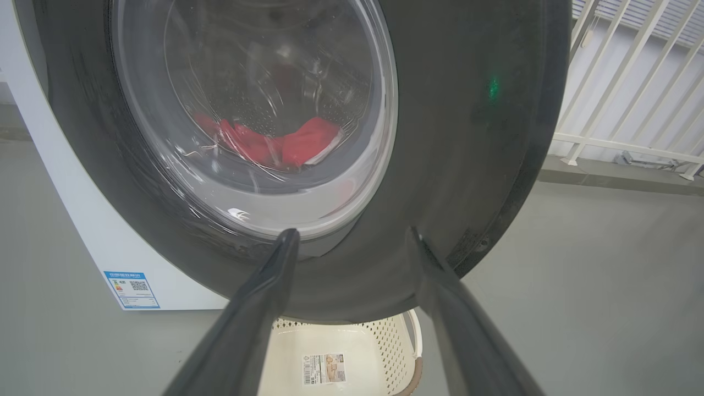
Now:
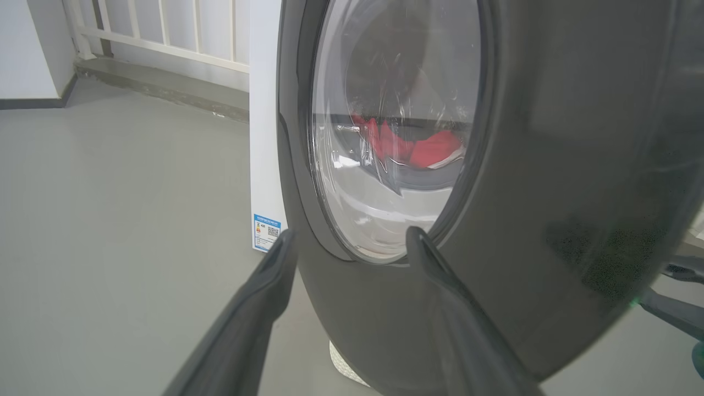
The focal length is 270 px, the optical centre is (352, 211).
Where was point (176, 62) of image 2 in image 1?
out of view
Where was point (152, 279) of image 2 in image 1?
out of view
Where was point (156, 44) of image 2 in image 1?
out of view
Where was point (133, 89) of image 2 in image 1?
out of view
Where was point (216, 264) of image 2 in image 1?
[74, 342]
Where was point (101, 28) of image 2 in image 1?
out of view
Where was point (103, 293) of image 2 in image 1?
out of view
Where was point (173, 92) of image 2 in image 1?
out of view
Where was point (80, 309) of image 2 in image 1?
out of view
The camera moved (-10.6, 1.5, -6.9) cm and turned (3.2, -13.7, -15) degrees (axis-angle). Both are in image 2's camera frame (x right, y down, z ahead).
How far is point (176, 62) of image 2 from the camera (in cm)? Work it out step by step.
In image 1: out of view, so can't triangulate
Depth ≈ 118.8 cm
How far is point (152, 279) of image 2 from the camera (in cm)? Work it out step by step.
In image 1: out of view, so can't triangulate
Depth ≈ 53.4 cm
